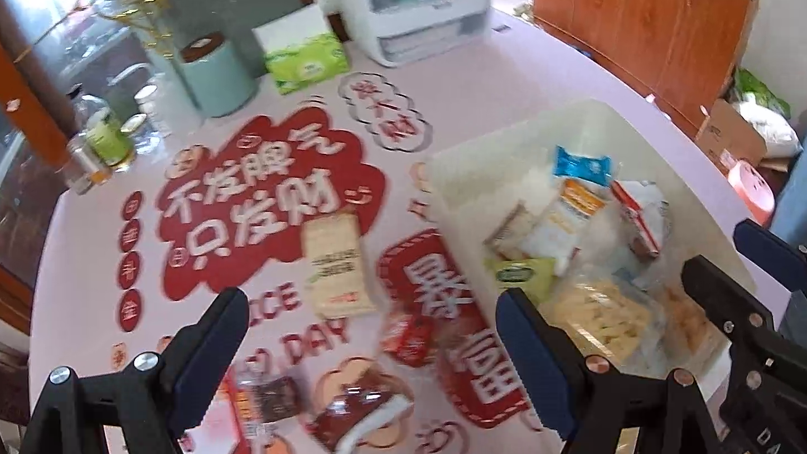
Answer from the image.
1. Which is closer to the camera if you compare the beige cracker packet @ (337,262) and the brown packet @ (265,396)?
the brown packet
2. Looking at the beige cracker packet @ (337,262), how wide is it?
0.058 m
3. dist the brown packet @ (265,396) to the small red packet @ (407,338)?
0.140 m
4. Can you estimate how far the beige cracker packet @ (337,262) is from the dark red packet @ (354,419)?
0.155 m
